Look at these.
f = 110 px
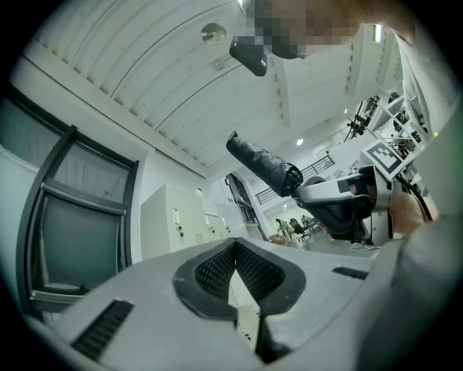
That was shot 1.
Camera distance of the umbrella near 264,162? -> about 21.5 centimetres
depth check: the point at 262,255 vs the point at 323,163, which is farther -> the point at 323,163
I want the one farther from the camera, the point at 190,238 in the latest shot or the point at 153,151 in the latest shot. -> the point at 153,151 in the latest shot
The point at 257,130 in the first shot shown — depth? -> about 181.0 centimetres
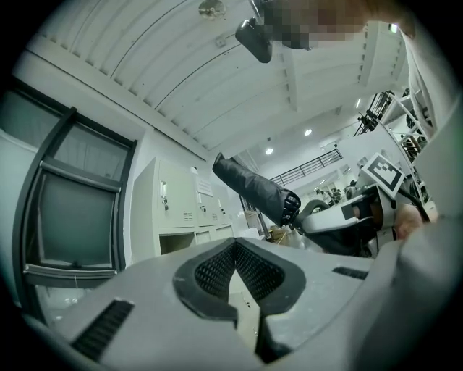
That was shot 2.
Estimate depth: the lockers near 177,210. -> about 60.4 centimetres
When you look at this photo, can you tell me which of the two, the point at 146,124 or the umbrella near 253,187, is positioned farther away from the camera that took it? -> the point at 146,124
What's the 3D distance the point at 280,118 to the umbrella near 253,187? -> about 207.5 centimetres
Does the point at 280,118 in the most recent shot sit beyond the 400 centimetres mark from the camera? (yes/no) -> no
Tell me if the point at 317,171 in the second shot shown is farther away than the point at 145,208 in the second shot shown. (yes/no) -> yes
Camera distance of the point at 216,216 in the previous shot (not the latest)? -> about 103.8 centimetres
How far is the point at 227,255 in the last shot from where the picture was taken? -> about 8.3 centimetres
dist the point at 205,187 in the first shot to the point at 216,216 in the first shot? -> about 115.2 centimetres
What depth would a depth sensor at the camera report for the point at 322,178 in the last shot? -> about 546.3 centimetres
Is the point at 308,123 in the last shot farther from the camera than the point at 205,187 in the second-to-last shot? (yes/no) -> yes
